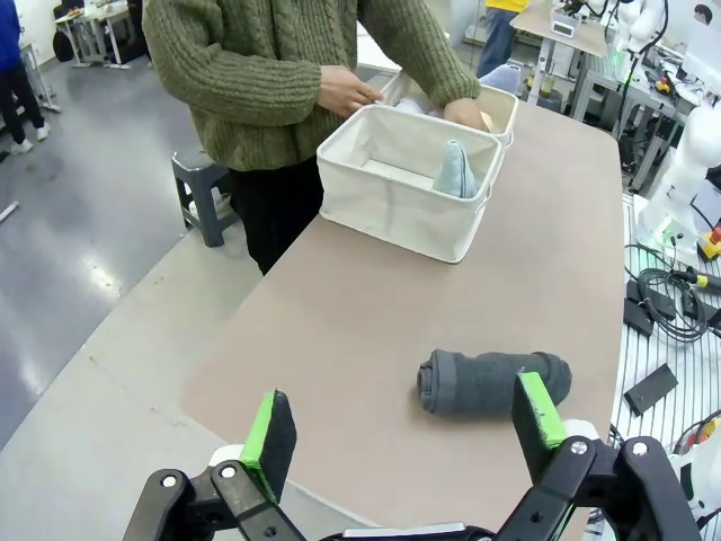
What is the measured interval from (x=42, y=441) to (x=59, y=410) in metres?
0.16

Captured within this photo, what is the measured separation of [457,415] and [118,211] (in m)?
2.24

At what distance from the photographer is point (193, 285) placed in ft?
5.72

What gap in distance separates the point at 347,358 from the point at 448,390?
16.2cm

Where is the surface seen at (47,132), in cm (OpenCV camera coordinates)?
(-268.4, -123.3, 263.4)

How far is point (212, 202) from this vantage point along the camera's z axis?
1783mm

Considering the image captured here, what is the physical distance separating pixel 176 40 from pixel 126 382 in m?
1.36

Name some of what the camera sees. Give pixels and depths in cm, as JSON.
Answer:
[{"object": "dark grey rolled towel", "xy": [492, 381], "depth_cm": 47.4}, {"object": "pale green cone towel", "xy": [456, 171], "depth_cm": 58.7}]

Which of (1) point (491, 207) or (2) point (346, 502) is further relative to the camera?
(1) point (491, 207)

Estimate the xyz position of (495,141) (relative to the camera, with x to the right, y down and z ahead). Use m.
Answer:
(0.252, -0.248, 0.703)

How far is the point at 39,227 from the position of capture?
6.491 feet

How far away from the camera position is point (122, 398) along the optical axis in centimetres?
137.9

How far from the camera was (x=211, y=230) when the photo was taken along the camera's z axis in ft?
6.10

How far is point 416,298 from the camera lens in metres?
0.64

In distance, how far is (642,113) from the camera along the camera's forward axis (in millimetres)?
2180

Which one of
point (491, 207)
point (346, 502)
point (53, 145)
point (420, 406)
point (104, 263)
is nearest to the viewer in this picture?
point (346, 502)

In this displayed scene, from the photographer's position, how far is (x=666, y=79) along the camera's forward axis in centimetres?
167.4

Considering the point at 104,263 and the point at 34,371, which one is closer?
the point at 34,371
